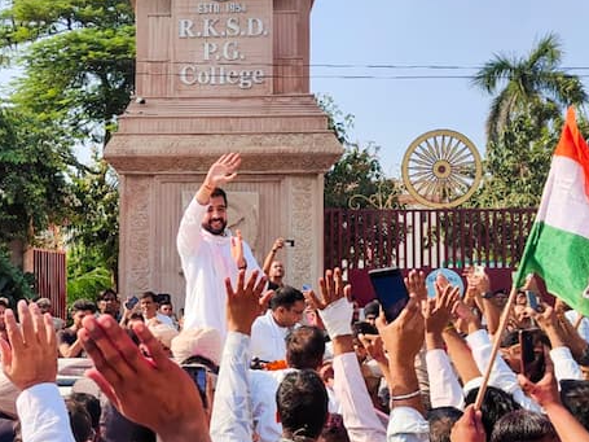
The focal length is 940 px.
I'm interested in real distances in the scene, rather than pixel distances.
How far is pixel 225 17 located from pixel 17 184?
14.5 feet

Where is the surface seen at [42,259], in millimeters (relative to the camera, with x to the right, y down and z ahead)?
(-5105, 785, 18940)

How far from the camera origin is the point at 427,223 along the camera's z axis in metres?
16.1

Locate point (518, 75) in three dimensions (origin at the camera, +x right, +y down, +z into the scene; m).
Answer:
(8.18, -5.29, 34.13)

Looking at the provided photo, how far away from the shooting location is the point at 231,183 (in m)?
14.5

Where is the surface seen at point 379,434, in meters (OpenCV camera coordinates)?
(0.29, 0.71, 3.14)

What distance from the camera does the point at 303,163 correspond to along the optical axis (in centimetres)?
1451

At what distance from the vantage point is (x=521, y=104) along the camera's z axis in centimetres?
3418

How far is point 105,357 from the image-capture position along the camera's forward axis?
72.8 inches

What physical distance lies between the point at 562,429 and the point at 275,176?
12.2 m

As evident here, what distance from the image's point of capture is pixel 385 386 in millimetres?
5049

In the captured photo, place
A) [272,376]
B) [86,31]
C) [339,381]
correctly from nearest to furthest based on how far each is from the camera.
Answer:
[339,381] → [272,376] → [86,31]

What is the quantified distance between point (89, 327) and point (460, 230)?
48.2ft

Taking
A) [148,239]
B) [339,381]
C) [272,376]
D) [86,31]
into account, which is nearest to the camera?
[339,381]

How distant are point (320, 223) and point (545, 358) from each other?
10.4 meters

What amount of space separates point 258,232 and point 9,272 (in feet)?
13.5

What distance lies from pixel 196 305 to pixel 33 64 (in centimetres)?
2398

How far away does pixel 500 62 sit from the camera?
34.5 metres

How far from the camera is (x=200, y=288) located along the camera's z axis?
19.1 feet

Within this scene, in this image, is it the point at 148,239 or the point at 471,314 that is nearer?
the point at 471,314

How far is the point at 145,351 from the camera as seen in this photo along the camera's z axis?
1.97 metres

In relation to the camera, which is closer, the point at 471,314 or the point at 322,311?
the point at 322,311
